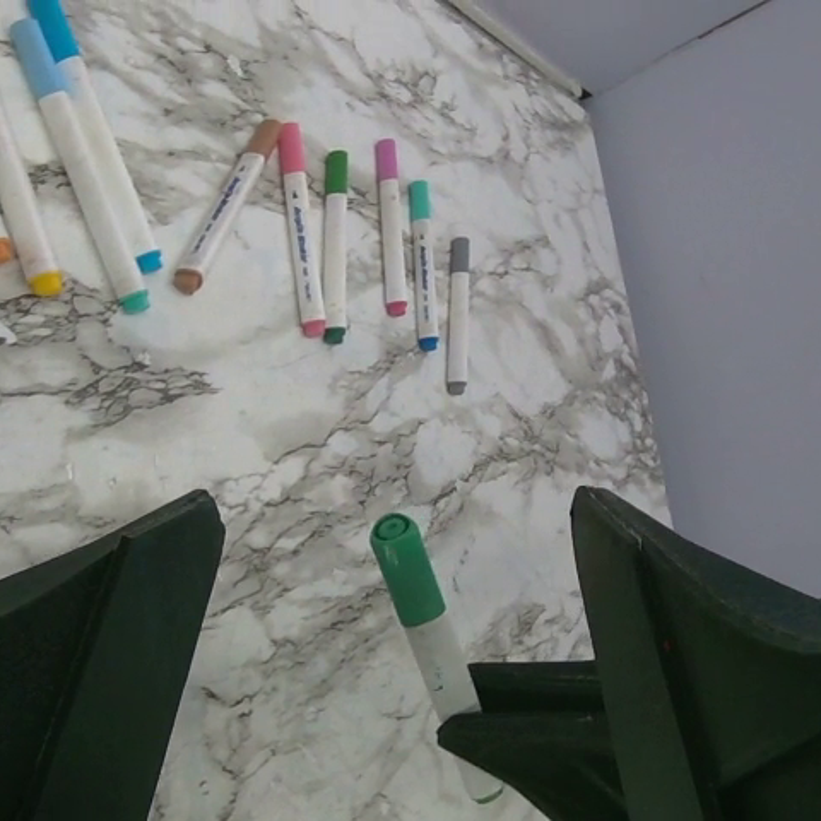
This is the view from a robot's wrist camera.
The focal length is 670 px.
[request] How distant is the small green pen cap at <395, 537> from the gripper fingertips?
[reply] 0.7 inches
